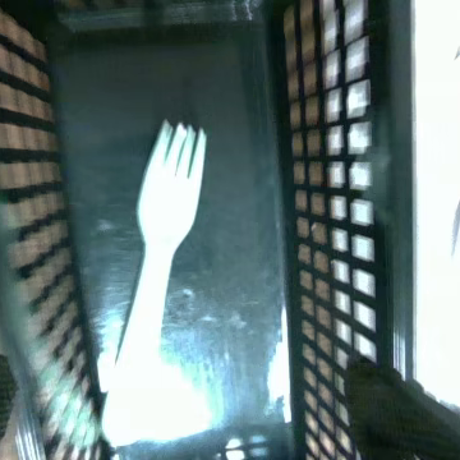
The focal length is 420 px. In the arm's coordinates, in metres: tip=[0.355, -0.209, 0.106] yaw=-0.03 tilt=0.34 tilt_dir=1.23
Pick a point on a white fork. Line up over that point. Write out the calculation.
White fork: at (170, 219)
Going straight down, the gripper lands at: (148, 269)
Offset right in the image ~ 0.010 m
Offset up in the image ~ 0.024 m
Image right, in the arm's axes = (cos(yaw), sin(yaw)) = (cos(-0.03), sin(-0.03)) = (1.000, -0.030)
Image up, in the arm's axes = (-sin(yaw), cos(yaw)) = (0.030, 1.000)
Move = offset right * image right + offset up * image up = 0.010 * (1.000, -0.030) + 0.024 * (0.030, 1.000) = (0.011, 0.024) m
Target = tip + move = (0.355, -0.209) + (0.011, 0.024) = (0.366, -0.185) m
Distance to move = sqrt(0.011**2 + 0.024**2) = 0.026 m
Already lined up (within 0.02 m)? 0.026 >= 0.02, so no
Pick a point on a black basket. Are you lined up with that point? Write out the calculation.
Black basket: at (5, 192)
Going straight down, the gripper lands at: (148, 269)
Offset right in the image ~ -0.047 m
Offset up in the image ~ 0.041 m
Image right, in the arm's axes = (cos(yaw), sin(yaw)) = (cos(-0.03), sin(-0.03)) = (1.000, -0.030)
Image up, in the arm's axes = (-sin(yaw), cos(yaw)) = (0.030, 1.000)
Move = offset right * image right + offset up * image up = -0.047 * (1.000, -0.030) + 0.041 * (0.030, 1.000) = (-0.046, 0.042) m
Target = tip + move = (0.355, -0.209) + (-0.046, 0.042) = (0.309, -0.167) m
Distance to move = sqrt((-0.046)**2 + 0.042**2) = 0.062 m
Lined up (within 0.02 m)? 0.062 >= 0.02, so no
